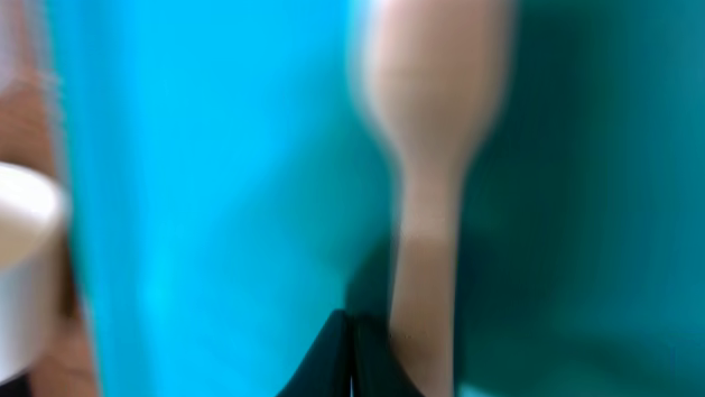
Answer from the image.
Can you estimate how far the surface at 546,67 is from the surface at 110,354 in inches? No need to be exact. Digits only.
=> 7
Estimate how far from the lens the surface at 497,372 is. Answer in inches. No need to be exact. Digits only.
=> 3
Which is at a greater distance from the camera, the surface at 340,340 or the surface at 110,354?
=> surface at 110,354
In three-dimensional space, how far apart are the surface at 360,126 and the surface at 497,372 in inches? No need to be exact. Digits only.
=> 3
